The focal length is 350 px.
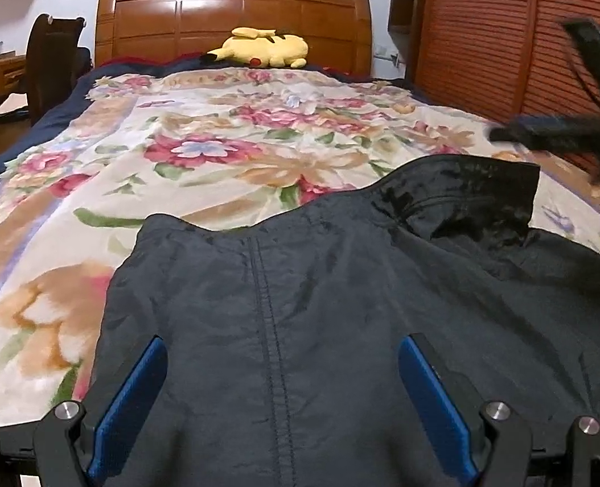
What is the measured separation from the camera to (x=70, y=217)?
343mm

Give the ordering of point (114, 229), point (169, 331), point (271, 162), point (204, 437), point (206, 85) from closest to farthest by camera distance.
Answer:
point (204, 437) < point (169, 331) < point (114, 229) < point (271, 162) < point (206, 85)

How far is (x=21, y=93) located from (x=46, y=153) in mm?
1002

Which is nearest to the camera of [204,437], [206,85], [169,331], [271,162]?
[204,437]

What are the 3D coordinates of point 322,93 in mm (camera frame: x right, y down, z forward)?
(80, -508, 1120)

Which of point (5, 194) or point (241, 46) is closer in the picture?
point (5, 194)

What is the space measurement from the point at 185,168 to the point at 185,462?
1.426ft

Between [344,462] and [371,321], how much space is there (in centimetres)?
8.9

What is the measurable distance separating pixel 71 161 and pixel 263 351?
1.764ft

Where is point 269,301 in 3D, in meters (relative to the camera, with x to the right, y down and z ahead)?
(-0.018, 0.034, 0.203)

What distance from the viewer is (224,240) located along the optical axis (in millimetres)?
250

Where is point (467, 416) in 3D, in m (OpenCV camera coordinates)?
(0.040, 0.040, 0.070)

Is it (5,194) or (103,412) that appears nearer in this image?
(103,412)

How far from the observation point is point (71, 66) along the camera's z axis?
3.257ft

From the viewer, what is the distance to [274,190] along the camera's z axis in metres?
0.453

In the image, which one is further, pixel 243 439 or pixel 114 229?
pixel 114 229

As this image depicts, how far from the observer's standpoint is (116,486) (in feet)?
0.321

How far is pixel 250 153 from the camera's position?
568 millimetres

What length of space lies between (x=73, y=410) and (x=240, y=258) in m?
0.175

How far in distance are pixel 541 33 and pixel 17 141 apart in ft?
4.855

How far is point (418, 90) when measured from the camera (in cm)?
142.1

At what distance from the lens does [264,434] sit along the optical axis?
13.1 centimetres

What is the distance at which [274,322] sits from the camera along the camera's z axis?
0.617ft
